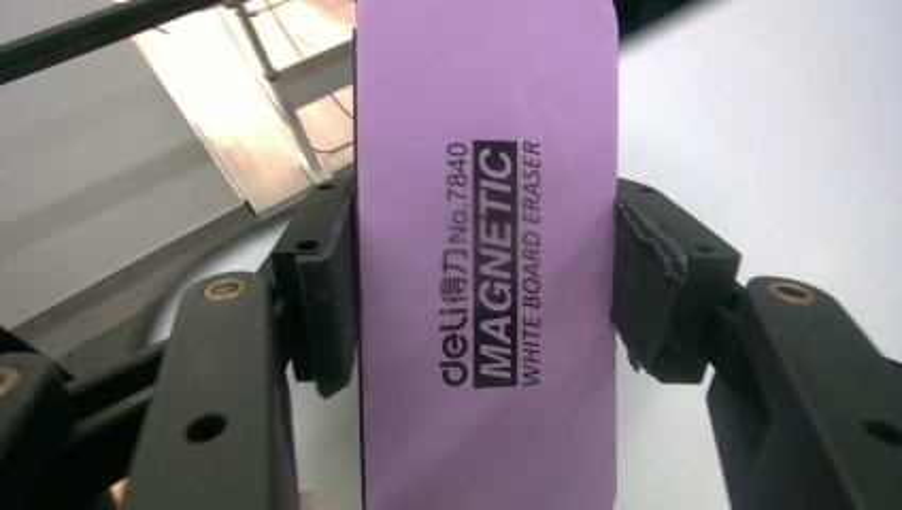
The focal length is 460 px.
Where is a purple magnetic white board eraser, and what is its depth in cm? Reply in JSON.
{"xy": [486, 73], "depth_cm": 9.4}
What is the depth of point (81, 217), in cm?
131.1
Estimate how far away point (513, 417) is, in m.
0.101
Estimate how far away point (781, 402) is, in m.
0.059
